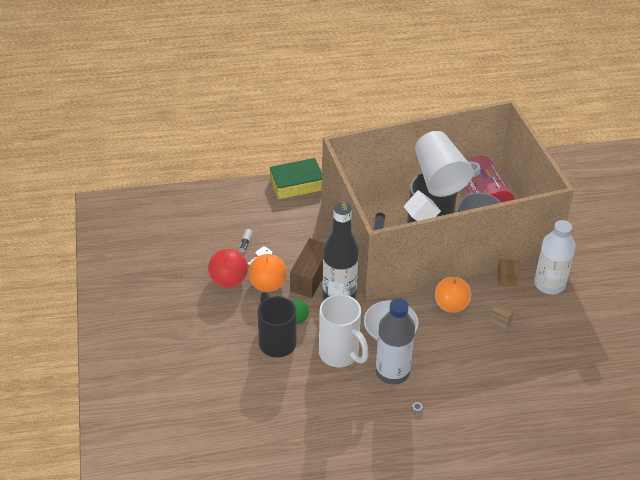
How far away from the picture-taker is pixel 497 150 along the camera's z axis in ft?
7.472

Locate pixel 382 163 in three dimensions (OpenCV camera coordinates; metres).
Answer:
(0.119, -0.146, 2.204)

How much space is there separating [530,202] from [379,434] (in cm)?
48.8

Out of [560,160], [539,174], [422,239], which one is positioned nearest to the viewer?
[422,239]

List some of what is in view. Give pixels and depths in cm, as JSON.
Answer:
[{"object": "block", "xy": [421, 207], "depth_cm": 204.0}, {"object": "mug", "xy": [276, 325], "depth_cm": 191.9}]

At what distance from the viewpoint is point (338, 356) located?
6.384 ft

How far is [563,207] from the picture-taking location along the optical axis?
80.96 inches

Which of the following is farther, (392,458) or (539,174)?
(539,174)

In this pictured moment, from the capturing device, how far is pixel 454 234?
2016 millimetres

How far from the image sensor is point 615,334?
202.6 cm

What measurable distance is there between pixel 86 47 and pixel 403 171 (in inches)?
67.87

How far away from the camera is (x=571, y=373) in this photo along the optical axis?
196.6 centimetres

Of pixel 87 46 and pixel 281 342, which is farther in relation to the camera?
pixel 87 46

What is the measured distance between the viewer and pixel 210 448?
185.2cm

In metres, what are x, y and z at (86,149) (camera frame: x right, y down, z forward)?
(-0.666, -0.258, 3.304)

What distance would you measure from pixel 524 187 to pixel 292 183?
1.459 feet

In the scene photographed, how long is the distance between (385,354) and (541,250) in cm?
36.4

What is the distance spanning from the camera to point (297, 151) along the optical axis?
3.311m
